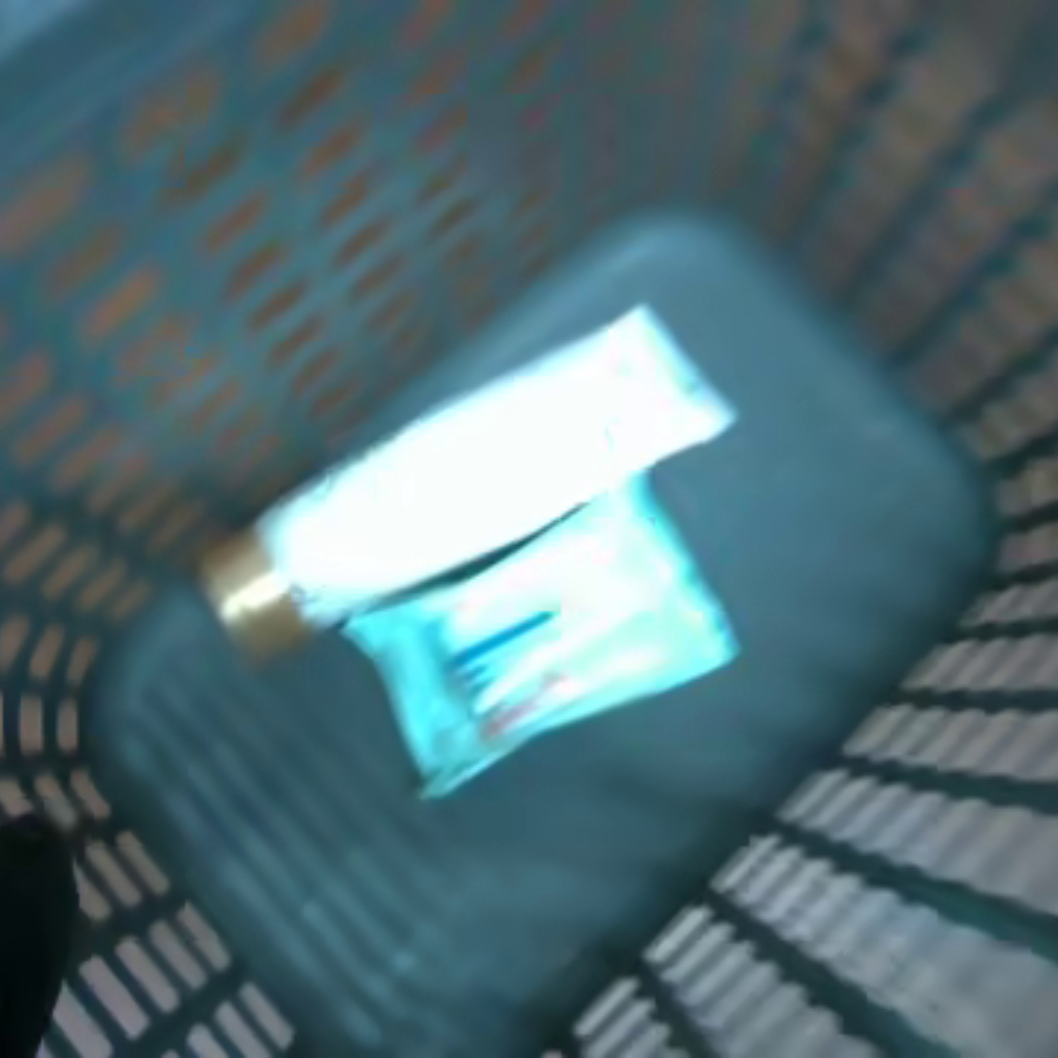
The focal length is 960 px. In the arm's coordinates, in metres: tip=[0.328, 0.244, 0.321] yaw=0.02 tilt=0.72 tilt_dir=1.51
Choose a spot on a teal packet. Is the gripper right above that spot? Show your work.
Teal packet: pixel (583, 627)
Spot straight below the gripper: (506, 807)
Gap right in the image ≈ 0.028 m
Gap up in the image ≈ 0.069 m
Image right, in the arm's axes = (cos(yaw), sin(yaw)) = (cos(0.02), sin(0.02)) = (1.000, 0.020)
Image up, in the arm's axes = (-sin(yaw), cos(yaw)) = (-0.020, 1.000)
Move = gap right * image right + gap up * image up = 0.028 * (1.000, 0.020) + 0.069 * (-0.020, 1.000) = (0.027, 0.070) m
Target = tip + move = (0.328, 0.244) + (0.027, 0.070) = (0.355, 0.314) m
Distance to move = sqrt(0.027^2 + 0.070^2) = 0.075 m
Lined up (within 0.02 m)? 0.075 >= 0.02, so no
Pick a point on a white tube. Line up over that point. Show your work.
White tube: pixel (609, 407)
Spot straight below the gripper: (506, 807)
Gap right in the image ≈ 0.039 m
Gap up in the image ≈ 0.163 m
Image right, in the arm's axes = (cos(yaw), sin(yaw)) = (cos(0.02), sin(0.02)) = (1.000, 0.020)
Image up, in the arm's axes = (-sin(yaw), cos(yaw)) = (-0.020, 1.000)
Move = gap right * image right + gap up * image up = 0.039 * (1.000, 0.020) + 0.163 * (-0.020, 1.000) = (0.036, 0.164) m
Target = tip + move = (0.328, 0.244) + (0.036, 0.164) = (0.364, 0.408) m
Distance to move = sqrt(0.036^2 + 0.164^2) = 0.168 m
Lined up to begin with (within 0.02 m)? 0.168 >= 0.02, so no
